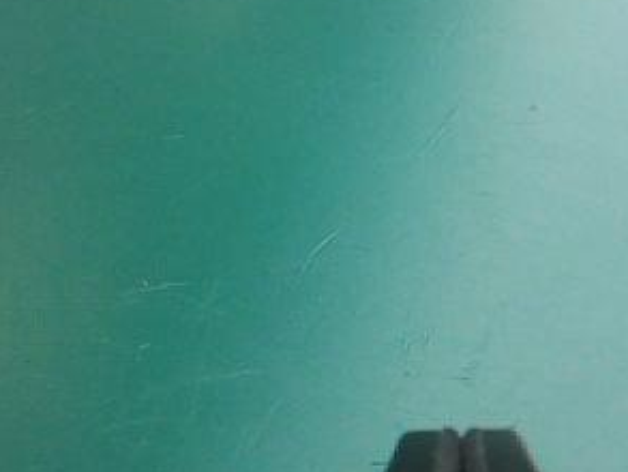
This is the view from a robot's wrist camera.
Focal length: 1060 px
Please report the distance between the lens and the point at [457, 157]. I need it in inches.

16.9in

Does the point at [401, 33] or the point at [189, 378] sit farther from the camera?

the point at [401, 33]

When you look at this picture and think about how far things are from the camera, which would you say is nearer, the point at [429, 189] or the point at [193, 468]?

the point at [193, 468]

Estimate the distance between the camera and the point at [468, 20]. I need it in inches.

19.2in

